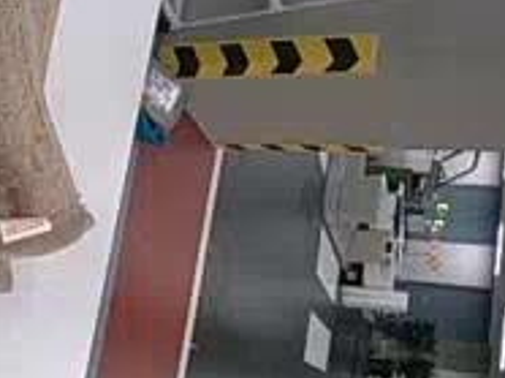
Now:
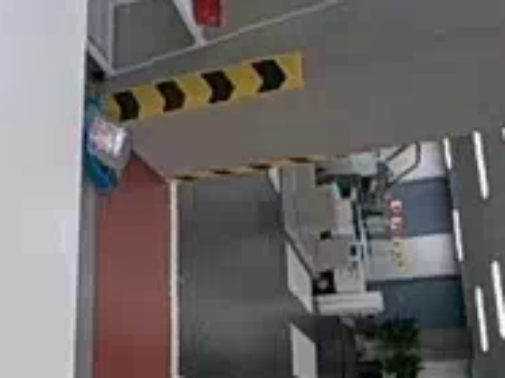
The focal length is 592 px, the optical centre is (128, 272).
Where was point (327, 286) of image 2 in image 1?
[354, 278]
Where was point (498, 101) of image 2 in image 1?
out of view
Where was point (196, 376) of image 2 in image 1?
[208, 346]
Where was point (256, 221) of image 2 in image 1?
[297, 202]
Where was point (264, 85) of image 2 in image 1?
[334, 64]
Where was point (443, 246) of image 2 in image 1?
[482, 257]
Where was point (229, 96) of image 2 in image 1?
[294, 70]
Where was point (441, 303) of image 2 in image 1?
[467, 314]
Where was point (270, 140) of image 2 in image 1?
[328, 119]
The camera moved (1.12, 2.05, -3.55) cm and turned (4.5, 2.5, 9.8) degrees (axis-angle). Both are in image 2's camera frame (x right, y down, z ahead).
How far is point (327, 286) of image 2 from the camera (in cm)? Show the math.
Same point in image 1: (354, 278)
Lens distortion: small
With the camera's turn undone = (354, 278) rotated by (-4.5, -2.5, -9.8) degrees = (327, 288)
Parallax in y = 288 - 286 = 2 px, too small to triangulate
Estimated depth ≈ 892.3 cm
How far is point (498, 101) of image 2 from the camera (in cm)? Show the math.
Same point in image 1: out of view, so can't triangulate
Estimated depth ≈ 223.0 cm
